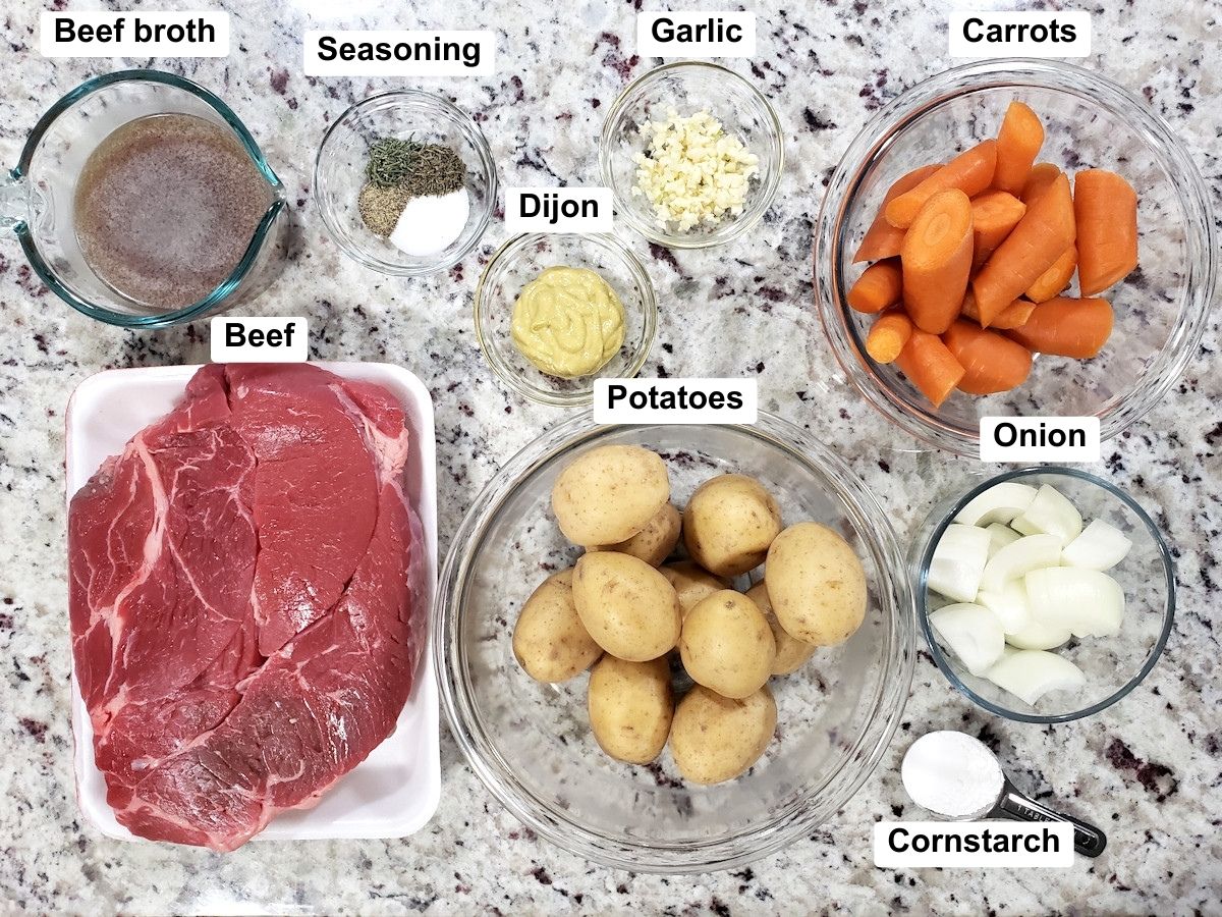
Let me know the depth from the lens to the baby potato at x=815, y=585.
I'd say 55.7 cm.
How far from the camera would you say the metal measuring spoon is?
Roughly 65.6 cm.
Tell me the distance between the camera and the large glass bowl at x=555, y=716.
That's 64.5 cm.
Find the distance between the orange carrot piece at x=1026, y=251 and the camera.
The orange carrot piece at x=1026, y=251 sits about 58.4 cm away.
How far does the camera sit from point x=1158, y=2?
I'd say 66.1 cm.
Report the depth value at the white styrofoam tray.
64.5 cm, roughly.
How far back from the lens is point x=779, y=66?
It's about 66.6 cm away.
